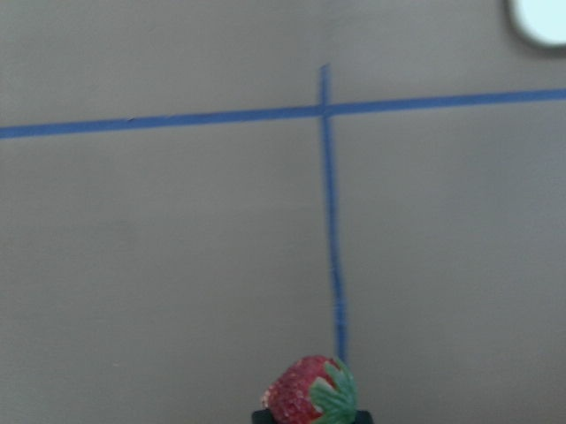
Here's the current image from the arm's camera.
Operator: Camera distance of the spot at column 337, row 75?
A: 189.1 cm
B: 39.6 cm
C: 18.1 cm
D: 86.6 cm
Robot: B
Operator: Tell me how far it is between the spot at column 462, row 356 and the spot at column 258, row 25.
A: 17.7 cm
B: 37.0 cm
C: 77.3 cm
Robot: B
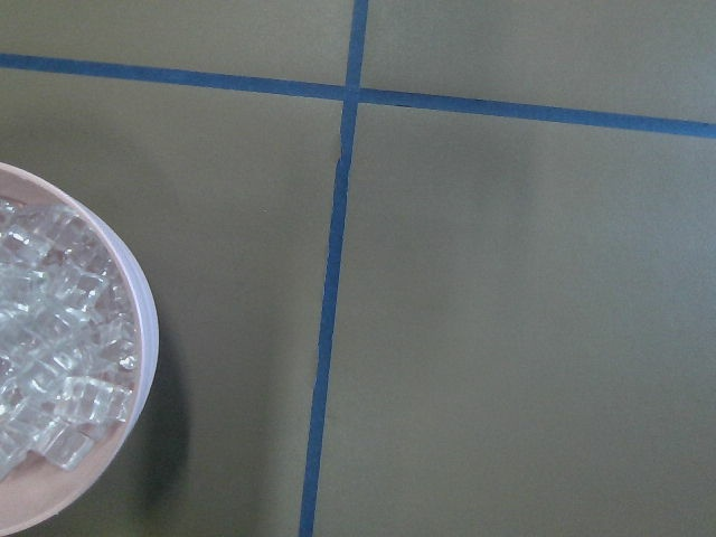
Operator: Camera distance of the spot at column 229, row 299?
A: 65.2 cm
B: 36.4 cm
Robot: B
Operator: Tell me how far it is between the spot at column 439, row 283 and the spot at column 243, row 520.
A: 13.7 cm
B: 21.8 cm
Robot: B
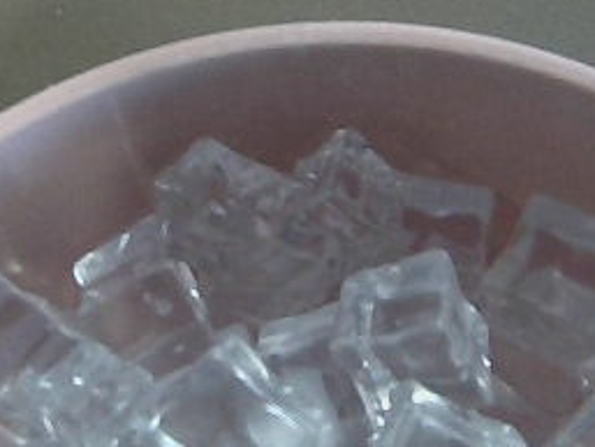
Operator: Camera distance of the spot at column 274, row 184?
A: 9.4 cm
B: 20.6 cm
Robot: B
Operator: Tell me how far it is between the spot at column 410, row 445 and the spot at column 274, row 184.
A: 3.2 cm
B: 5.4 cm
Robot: B
